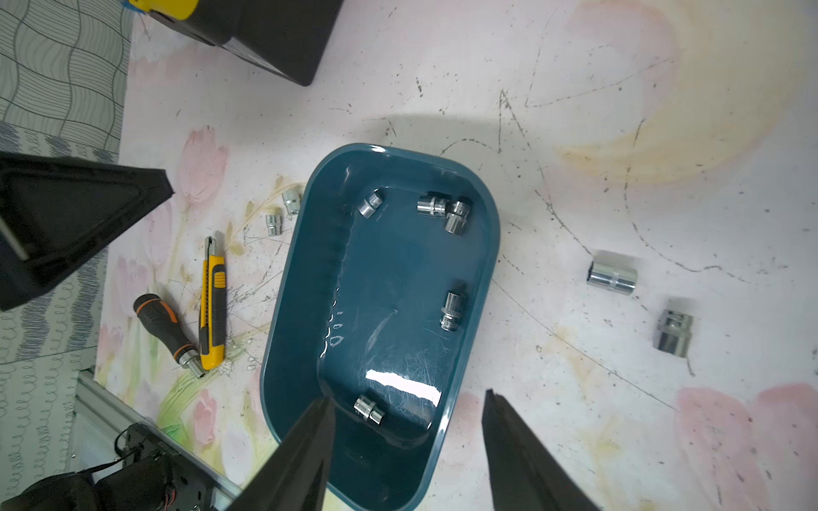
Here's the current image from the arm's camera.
**Question:** Where is the yellow utility knife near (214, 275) left-right relative to the gripper fingers, and how far, in millimeters?
**Answer:** 246 to the left

**Question:** How far must I push the gripper forward so the fingertips line up with the yellow utility knife, in millimeters?
**Answer:** 251

